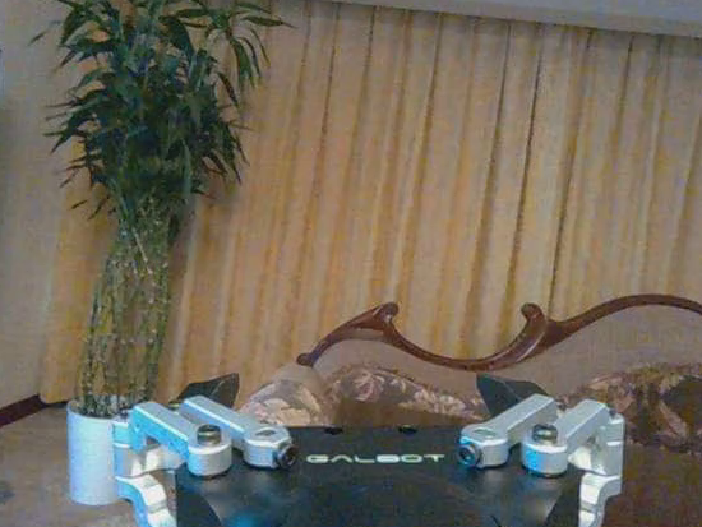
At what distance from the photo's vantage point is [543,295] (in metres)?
2.488

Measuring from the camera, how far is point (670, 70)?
2531mm

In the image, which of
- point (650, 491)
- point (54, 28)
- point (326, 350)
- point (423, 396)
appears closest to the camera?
point (650, 491)

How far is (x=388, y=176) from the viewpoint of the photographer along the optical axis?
8.406ft

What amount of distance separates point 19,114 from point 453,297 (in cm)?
224.8

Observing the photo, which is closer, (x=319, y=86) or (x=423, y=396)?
(x=423, y=396)

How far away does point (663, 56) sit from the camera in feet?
8.315

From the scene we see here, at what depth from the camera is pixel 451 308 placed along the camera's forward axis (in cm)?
254.9

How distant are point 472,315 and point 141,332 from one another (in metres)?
1.557

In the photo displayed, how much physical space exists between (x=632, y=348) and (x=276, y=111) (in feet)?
6.416

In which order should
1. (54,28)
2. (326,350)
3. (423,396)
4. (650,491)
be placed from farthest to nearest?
(54,28), (326,350), (423,396), (650,491)

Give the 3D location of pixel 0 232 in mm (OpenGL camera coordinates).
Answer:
(-1622, 142, -2253)

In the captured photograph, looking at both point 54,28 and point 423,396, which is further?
point 54,28

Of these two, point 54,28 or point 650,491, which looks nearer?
point 650,491

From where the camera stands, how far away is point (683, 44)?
253.0 centimetres

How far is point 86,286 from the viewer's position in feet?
8.711

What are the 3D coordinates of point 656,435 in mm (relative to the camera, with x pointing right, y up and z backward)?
(1005, -568, -1671)

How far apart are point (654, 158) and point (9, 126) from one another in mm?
3071

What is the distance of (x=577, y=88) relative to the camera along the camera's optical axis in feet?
8.308

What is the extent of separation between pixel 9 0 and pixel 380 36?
5.576 ft

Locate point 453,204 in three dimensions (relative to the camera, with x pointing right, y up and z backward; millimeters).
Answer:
(515, 295, -2548)

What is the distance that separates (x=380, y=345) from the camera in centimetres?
201.1

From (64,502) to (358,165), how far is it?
1948 millimetres
